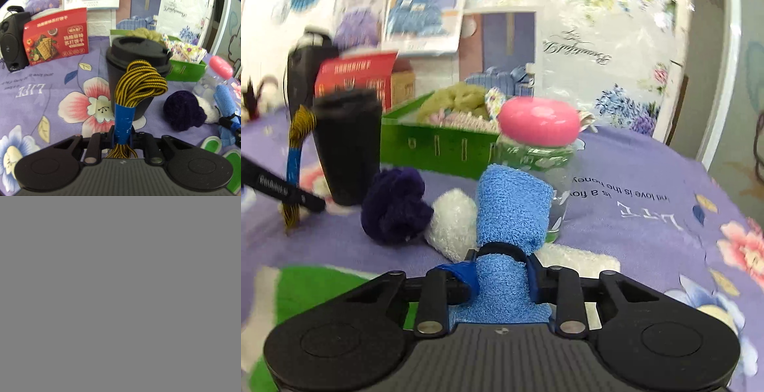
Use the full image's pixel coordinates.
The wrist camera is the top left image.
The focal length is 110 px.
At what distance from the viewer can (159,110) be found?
213mm

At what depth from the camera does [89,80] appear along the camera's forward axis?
0.244 metres

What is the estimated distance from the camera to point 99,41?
39.8cm

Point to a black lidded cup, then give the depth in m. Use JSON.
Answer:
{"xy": [135, 51], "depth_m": 0.107}

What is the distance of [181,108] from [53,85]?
0.269 meters

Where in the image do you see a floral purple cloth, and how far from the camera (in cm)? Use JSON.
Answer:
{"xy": [45, 90], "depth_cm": 21.2}

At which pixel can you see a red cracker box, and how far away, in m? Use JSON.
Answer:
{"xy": [55, 36], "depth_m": 0.255}

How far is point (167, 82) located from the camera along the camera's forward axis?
0.280 metres

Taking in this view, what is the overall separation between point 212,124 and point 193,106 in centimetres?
10.5

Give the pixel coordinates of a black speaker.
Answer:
(10,40)

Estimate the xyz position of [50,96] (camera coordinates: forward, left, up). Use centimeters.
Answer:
(20.2, 15.6, 0.7)

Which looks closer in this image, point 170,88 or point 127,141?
point 127,141

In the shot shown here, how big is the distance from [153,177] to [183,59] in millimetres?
344

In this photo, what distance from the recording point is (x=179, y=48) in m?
0.299

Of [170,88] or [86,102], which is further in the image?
[170,88]

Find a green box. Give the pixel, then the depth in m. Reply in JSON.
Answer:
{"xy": [185, 72], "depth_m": 0.264}

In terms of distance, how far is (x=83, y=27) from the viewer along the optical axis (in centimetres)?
26.7

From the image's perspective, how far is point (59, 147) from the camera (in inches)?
2.76

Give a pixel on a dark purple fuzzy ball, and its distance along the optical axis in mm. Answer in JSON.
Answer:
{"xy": [183, 109], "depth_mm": 159}

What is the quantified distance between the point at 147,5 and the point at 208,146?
487 millimetres

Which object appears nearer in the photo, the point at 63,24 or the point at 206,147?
the point at 206,147

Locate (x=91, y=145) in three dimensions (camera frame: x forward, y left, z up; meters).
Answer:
(0.077, 0.024, -0.034)

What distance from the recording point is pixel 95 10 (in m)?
0.319
